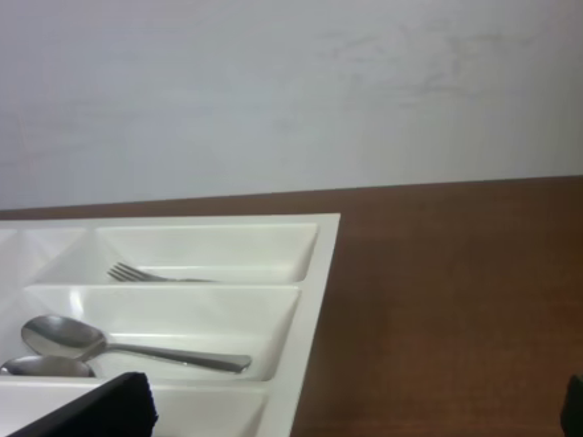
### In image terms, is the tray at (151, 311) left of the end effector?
Yes

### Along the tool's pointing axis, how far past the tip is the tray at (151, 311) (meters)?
0.229m

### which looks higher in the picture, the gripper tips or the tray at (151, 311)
The tray at (151, 311)

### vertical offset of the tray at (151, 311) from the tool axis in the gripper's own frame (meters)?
Down: 0.136m

